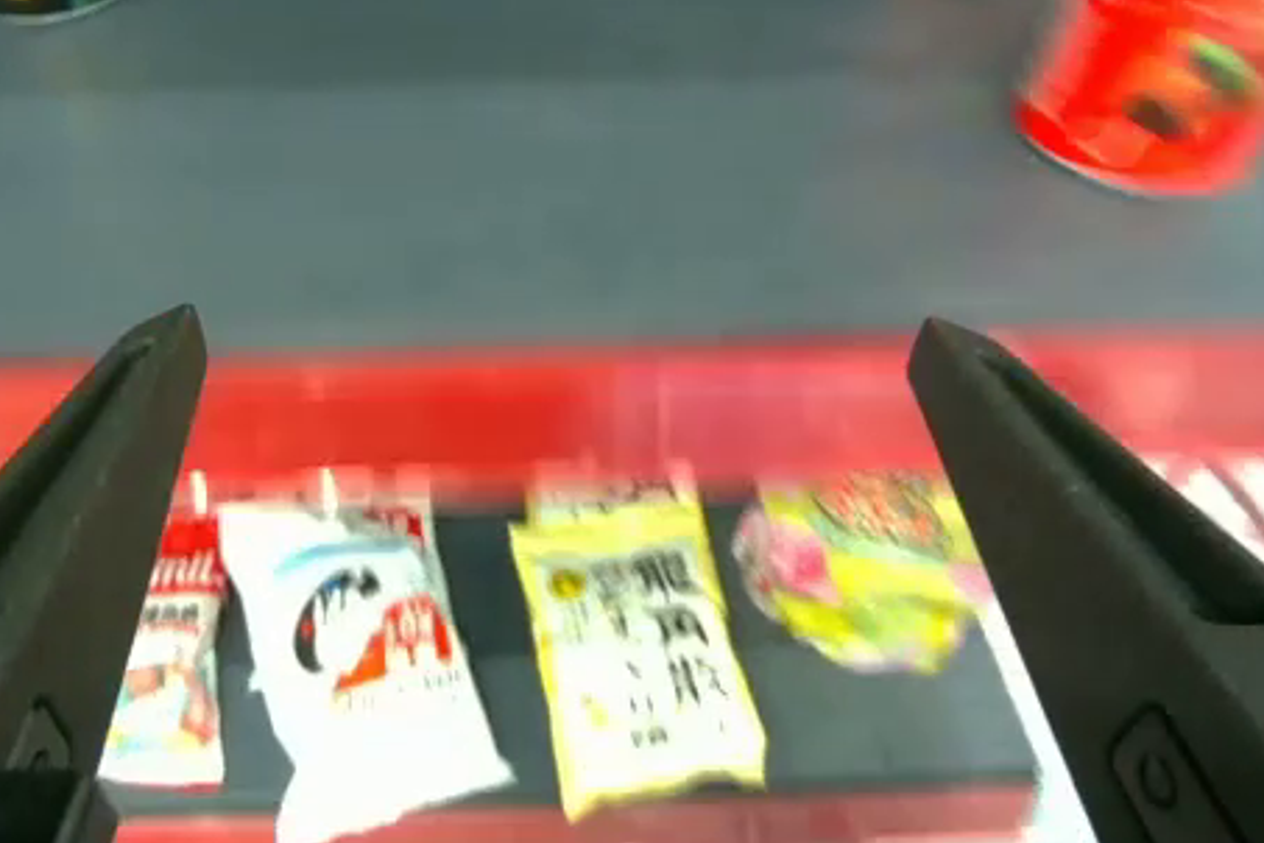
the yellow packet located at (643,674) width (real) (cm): 11
